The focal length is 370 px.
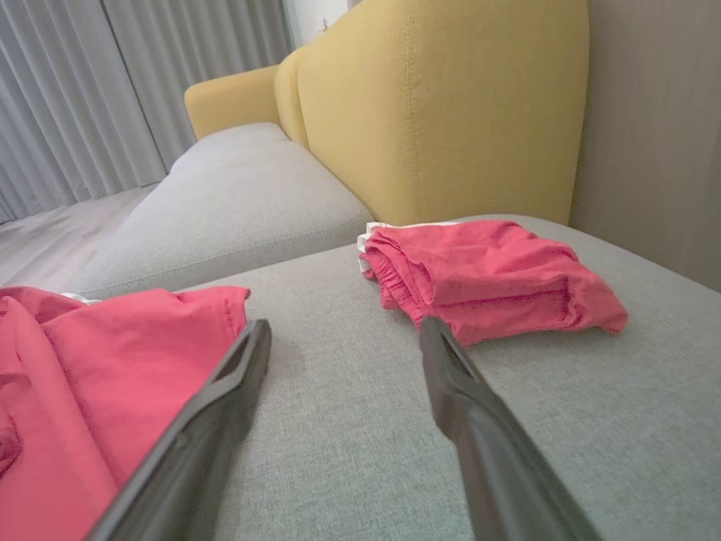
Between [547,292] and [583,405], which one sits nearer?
[583,405]

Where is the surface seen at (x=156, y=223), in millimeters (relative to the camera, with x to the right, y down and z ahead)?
(-406, -94, 718)

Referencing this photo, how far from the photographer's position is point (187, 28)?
3143 millimetres

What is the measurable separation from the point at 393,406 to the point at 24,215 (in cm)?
448.0

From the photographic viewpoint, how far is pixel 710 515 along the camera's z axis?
146 mm

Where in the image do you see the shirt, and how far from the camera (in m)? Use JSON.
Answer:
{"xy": [46, 382], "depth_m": 0.236}

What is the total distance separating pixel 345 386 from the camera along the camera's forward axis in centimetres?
22.9

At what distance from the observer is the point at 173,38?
314.1cm

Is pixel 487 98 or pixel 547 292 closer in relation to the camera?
pixel 547 292

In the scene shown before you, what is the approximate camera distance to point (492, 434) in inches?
2.74

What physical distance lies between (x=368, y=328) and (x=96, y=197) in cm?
406.4

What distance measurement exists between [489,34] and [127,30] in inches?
144.73

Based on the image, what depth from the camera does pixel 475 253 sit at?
1.005ft

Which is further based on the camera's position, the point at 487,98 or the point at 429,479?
the point at 487,98

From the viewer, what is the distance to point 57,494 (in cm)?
18.0

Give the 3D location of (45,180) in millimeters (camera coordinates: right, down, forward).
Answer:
(-2897, -835, 3236)

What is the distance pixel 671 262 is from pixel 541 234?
0.255 m

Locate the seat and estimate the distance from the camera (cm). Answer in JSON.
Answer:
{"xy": [339, 401], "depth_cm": 22.0}

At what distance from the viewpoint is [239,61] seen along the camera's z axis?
3346 millimetres
